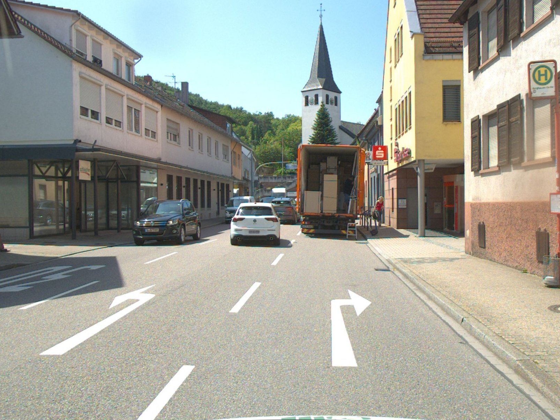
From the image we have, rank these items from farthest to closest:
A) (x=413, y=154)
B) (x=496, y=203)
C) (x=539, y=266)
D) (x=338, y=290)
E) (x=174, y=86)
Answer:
(x=174, y=86) > (x=413, y=154) > (x=496, y=203) > (x=539, y=266) > (x=338, y=290)

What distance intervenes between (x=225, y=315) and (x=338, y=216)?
17.9m

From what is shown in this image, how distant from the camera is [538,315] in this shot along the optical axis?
718 cm

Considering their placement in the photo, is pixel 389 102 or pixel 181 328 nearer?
pixel 181 328

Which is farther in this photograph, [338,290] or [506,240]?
[506,240]

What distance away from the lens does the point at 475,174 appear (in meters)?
15.4

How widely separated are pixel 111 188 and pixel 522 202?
23.0 metres

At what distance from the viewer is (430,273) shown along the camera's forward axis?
38.4 ft

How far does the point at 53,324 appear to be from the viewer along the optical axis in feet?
24.1

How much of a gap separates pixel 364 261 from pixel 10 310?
907cm

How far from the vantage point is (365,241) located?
22.7 metres

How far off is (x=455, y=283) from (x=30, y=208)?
18445 mm

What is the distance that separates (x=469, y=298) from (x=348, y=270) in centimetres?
466

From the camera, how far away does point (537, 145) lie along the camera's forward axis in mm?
11639

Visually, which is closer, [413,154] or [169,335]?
[169,335]

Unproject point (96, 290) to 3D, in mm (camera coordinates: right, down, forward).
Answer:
(-3305, 1383, 10259)

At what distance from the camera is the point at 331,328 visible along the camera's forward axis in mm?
7134

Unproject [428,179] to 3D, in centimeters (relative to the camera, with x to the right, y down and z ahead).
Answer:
(771, -151, 2914)

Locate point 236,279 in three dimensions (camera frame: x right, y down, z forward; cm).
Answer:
(-87, 133, 1135)

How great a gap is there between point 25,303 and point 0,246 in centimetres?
986

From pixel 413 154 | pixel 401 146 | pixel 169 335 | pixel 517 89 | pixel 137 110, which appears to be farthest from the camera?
pixel 137 110

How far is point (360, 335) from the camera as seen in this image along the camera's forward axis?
21.8 ft

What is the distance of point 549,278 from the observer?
9490 millimetres
